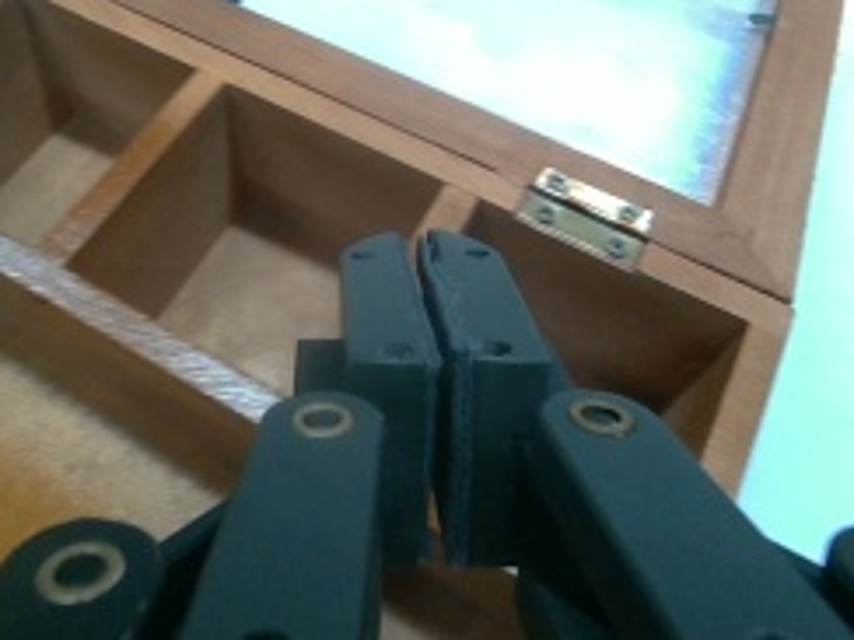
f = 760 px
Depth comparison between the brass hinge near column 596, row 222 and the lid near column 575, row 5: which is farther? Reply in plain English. Looking at the brass hinge near column 596, row 222 and the lid near column 575, row 5, the one further back is the lid.
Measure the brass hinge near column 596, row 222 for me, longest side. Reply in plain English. At its longest, the brass hinge near column 596, row 222 measures roughly 2.5 centimeters.
